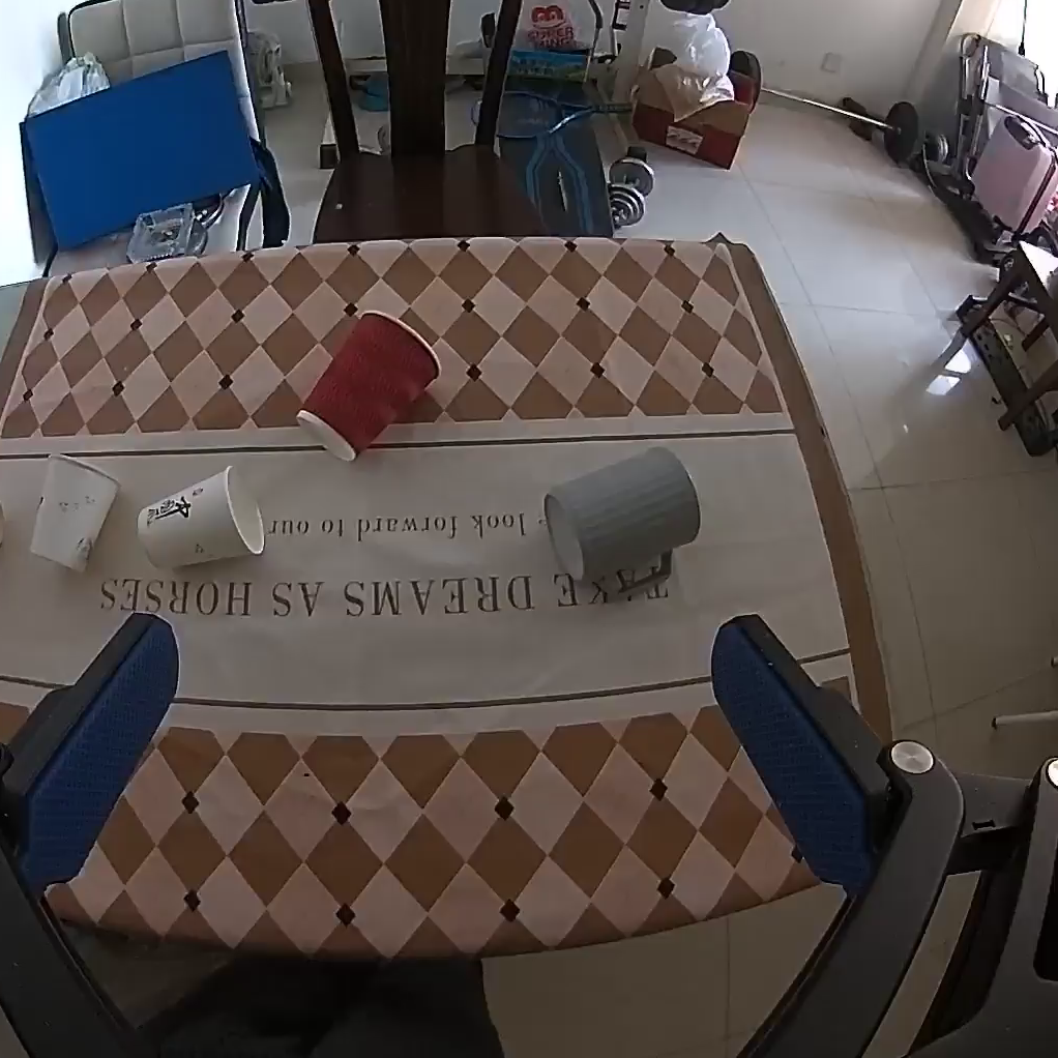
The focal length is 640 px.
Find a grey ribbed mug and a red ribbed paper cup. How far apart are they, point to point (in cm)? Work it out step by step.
Grey ribbed mug: at (623, 510), depth ≈ 45.7 cm
Red ribbed paper cup: at (368, 383), depth ≈ 52.6 cm
Offset across the image ≈ 21.9 cm
Depth offset = 52.6 − 45.7 = 6.9 cm
Straight-line distance = √(offset across the image² + depth offset²) = √(21.9² + 6.9²) = 23.0 cm
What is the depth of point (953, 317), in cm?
167.0
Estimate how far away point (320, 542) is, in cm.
52.6
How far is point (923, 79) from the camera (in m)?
1.961
